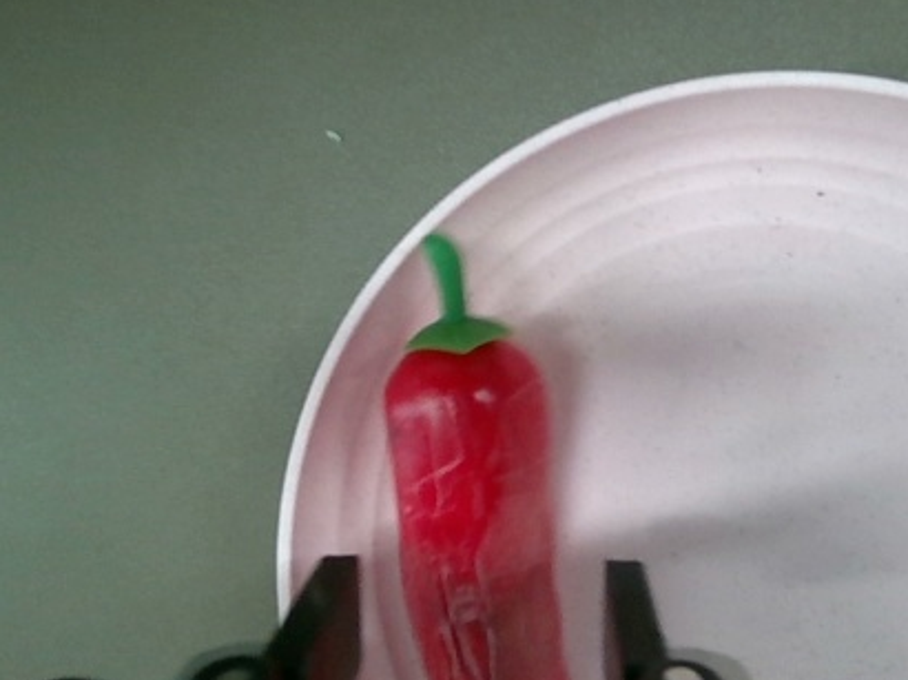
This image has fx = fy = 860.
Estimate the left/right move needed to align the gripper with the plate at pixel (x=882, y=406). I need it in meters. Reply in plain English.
Taken left-right from the claw, the plate at pixel (x=882, y=406) is located 0.081 meters to the right.

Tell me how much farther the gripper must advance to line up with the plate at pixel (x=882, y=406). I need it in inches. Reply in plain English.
Along where the gripper points, the separation between its tips and the plate at pixel (x=882, y=406) is 0.5 inches.

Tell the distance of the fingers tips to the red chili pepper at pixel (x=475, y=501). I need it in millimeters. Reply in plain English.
Measured from the fingertips, the red chili pepper at pixel (x=475, y=501) is 21 millimeters away.

